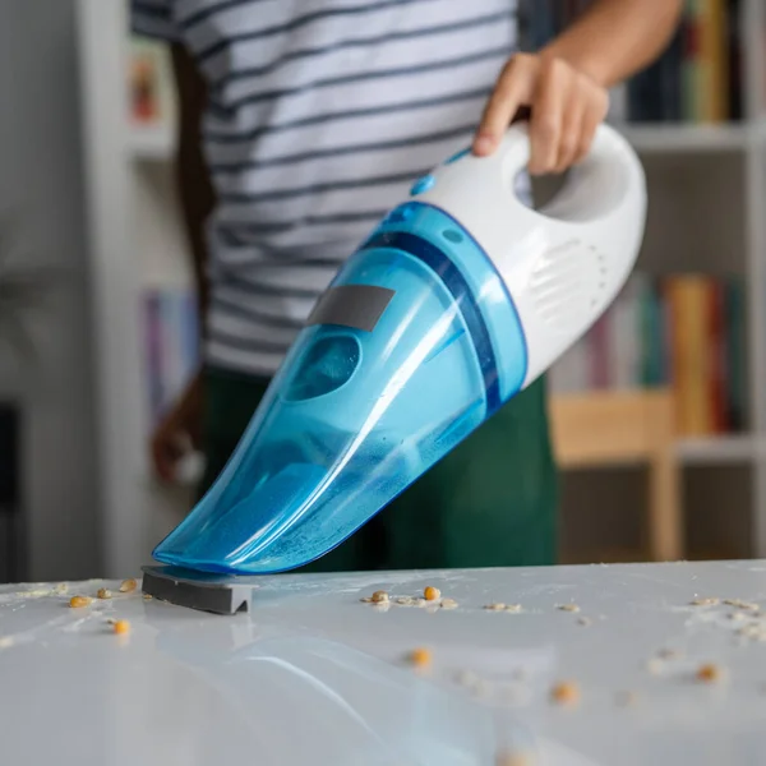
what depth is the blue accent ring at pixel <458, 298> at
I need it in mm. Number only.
981
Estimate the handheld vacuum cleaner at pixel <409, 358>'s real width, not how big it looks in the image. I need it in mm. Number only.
123
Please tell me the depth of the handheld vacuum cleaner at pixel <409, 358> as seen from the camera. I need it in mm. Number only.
959
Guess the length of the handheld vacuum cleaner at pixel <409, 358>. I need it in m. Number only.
0.392
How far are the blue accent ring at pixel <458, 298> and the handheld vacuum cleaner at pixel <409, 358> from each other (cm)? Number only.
5.3
